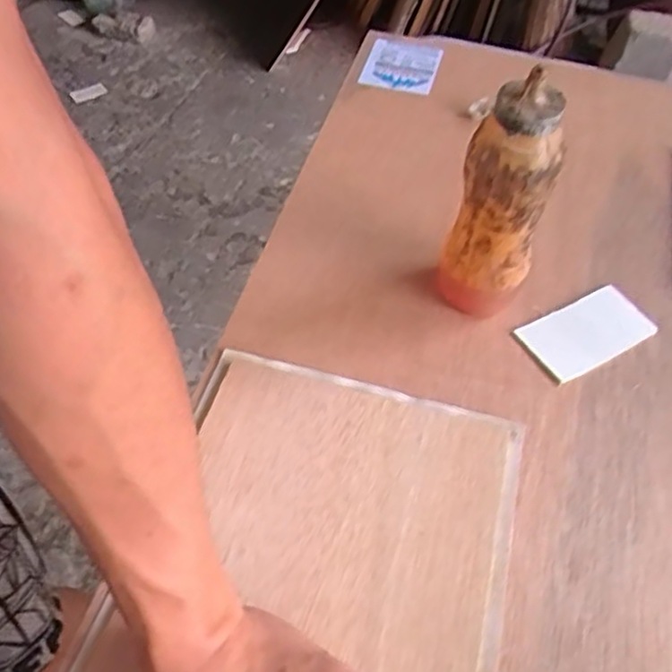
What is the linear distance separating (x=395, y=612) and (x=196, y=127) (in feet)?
6.010

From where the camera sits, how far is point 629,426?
1.479 feet

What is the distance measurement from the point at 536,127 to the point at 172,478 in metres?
0.273

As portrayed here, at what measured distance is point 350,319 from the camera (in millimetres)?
502

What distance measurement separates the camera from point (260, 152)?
1.912 meters

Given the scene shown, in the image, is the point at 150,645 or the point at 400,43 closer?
the point at 150,645

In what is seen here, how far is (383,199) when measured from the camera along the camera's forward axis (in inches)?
23.24

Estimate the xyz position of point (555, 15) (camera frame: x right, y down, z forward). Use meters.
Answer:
(0.588, -0.860, 1.831)

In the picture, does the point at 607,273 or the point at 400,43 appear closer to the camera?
the point at 607,273

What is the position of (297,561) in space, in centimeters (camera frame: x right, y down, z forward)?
(-2.2, 12.6, 38.0)

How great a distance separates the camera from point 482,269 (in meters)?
0.464

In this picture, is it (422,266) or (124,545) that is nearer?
(124,545)

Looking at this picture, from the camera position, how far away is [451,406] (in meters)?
0.450

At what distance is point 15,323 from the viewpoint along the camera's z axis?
19.4 cm

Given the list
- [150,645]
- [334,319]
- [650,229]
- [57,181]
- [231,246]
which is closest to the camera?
[57,181]

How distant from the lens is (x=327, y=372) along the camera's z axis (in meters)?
0.468

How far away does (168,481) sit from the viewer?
25.9 cm

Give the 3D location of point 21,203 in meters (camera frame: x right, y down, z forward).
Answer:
(-0.082, -0.034, 0.177)

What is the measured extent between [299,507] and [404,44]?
21.51 inches

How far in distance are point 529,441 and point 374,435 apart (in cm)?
10.0

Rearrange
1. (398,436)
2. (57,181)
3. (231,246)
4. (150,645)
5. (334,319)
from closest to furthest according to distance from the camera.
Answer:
(57,181)
(150,645)
(398,436)
(334,319)
(231,246)

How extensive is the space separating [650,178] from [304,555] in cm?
45.2

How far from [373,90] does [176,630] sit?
0.550 m
